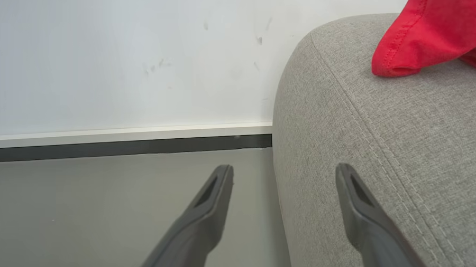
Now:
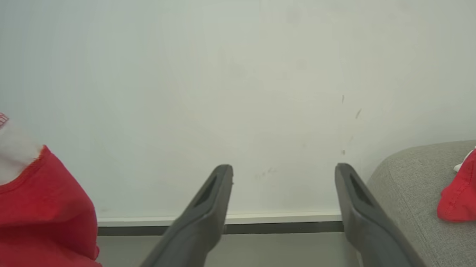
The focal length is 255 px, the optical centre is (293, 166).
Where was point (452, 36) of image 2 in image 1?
out of view
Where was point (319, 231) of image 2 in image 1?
[234, 150]
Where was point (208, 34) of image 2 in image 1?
out of view
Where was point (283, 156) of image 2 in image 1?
[175, 41]
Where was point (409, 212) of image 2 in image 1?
[332, 77]
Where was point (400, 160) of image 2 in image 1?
[326, 26]
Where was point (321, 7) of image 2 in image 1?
out of view
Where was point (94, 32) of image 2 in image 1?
out of view
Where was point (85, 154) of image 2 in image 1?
out of view
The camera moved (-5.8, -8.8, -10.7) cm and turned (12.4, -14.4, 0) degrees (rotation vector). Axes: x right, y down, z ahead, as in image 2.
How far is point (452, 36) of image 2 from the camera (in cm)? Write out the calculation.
In image 1: out of view, so can't triangulate
Depth ≈ 45.6 cm
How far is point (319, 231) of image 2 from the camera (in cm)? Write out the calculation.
In image 1: (234, 150)
Lens distortion: small
With the camera's turn undone = (234, 150) rotated by (-12.4, 14.4, 0) degrees = (299, 206)
Disparity in y = 206 - 231 = -25 px
Pixels from centre = 206 - 166 = 40 px
Depth = (focal length × move down - pixels from centre × move ahead) / disparity = (255 × (-8.8) - 40 × (-10.7)) / (-25) = (-2244 - (-428)) / (-25) = -1816 / (-25) = 72.6 cm
